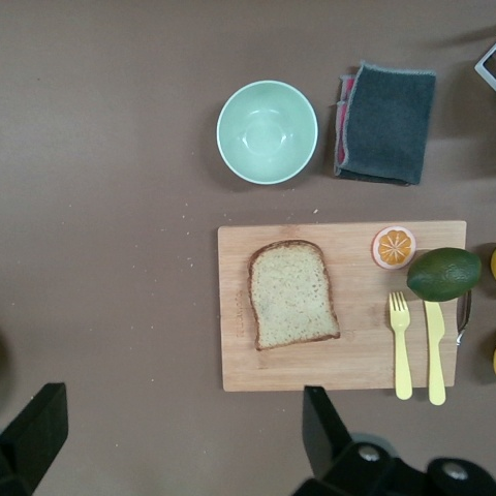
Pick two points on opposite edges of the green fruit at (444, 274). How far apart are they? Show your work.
True size ~ 6.3 cm
Edge pixels: (444, 248), (444, 300)
Size in pixels = 300 - 248 = 52 px
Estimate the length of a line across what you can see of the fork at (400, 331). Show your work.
True size ~ 15.6 cm
Edge pixels: (399, 291), (402, 399)
Size in pixels = sqrt((402 - 399)**2 + (399 - 291)**2) = 108 px
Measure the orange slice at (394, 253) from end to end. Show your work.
True size ~ 5.7 cm
Edge pixels: (394, 226), (394, 269)
Size in pixels = 269 - 226 = 43 px
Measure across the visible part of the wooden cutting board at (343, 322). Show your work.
True size ~ 23.7 cm
Edge pixels: (341, 223), (345, 388)
Size in pixels = sqrt((345 - 341)**2 + (388 - 223)**2) = 165 px
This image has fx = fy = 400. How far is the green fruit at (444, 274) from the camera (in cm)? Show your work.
Depth = focal length * true size / size in pixels = 400 * 6.3 / 52 = 48.5 cm
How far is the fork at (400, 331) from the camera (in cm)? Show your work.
Depth = focal length * true size / size in pixels = 400 * 15.6 / 108 = 57.8 cm
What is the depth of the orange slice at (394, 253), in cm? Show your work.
Depth = focal length * true size / size in pixels = 400 * 5.7 / 43 = 53.0 cm
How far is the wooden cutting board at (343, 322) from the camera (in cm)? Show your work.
Depth = focal length * true size / size in pixels = 400 * 23.7 / 165 = 57.5 cm
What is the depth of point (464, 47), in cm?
50.0
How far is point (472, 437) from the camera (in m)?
0.587
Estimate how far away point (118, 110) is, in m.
0.528
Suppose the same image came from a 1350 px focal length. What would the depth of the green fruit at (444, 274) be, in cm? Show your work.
Depth = focal length * true size / size in pixels = 1350 * 6.3 / 52 = 163.6 cm
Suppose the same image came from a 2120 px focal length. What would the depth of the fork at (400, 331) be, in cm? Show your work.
Depth = focal length * true size / size in pixels = 2120 * 15.6 / 108 = 306.2 cm
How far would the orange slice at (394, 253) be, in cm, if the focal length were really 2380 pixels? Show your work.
Depth = focal length * true size / size in pixels = 2380 * 5.7 / 43 = 315.5 cm
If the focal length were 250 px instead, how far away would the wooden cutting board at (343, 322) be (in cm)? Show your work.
Depth = focal length * true size / size in pixels = 250 * 23.7 / 165 = 35.9 cm
